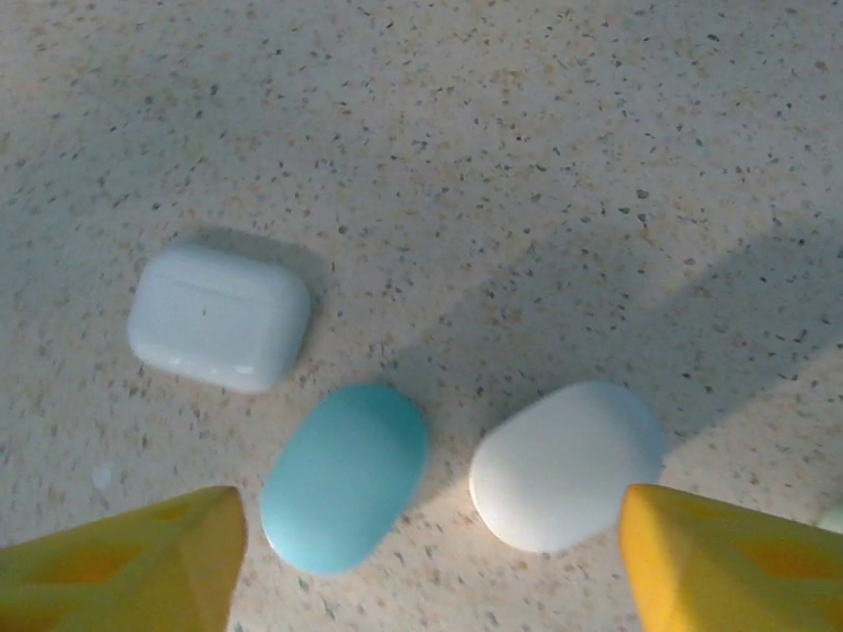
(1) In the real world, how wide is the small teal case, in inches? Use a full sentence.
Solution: The span of the small teal case from edge to edge is 1.6 inches.
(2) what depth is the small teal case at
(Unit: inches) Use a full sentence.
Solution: Looking through the camera, the small teal case is about 5.9 inches away.
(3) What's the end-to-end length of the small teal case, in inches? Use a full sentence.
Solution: Judging from the image, the small teal case is about 2.3 inches long.
